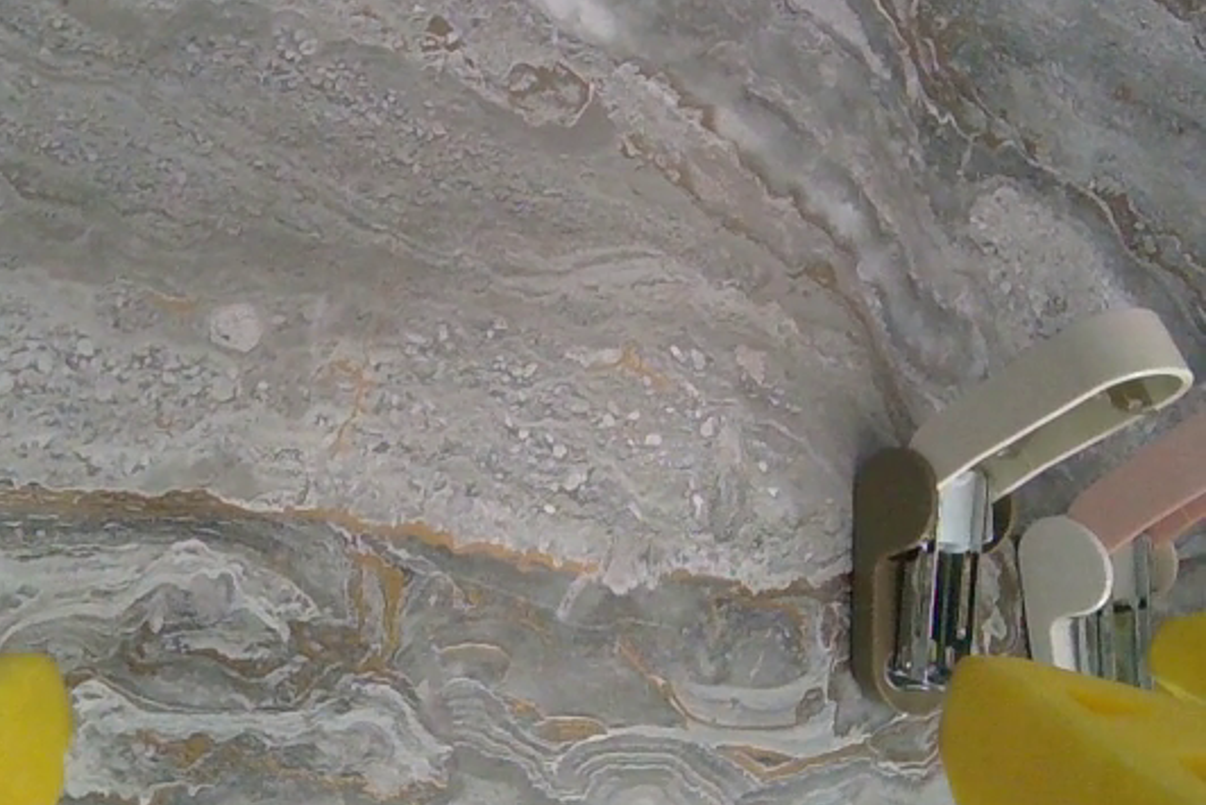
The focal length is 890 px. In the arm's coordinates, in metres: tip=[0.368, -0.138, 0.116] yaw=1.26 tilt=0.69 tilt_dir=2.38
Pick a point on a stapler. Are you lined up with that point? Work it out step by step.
Stapler: at (930, 497)
Where the gripper would land if lowered straight down: (344, 615)
Offset right in the picture: about 0.134 m
Offset up in the picture: about 0.024 m
Picture right, in the arm's axes = (cos(yaw), sin(yaw)) = (cos(1.26), sin(1.26)) = (0.306, 0.952)
Picture up, in the arm's axes = (-sin(yaw), cos(yaw)) = (-0.952, 0.306)
Move = offset right * picture right + offset up * picture up = 0.134 * (0.306, 0.952) + 0.024 * (-0.952, 0.306) = (0.018, 0.135) m
New position = tip + move = (0.368, -0.138) + (0.018, 0.135) = (0.386, -0.003) m
Distance to move = sqrt(0.018^2 + 0.135^2) = 0.136 m
Lined up (within 0.02 m)? 0.136 >= 0.02, so no
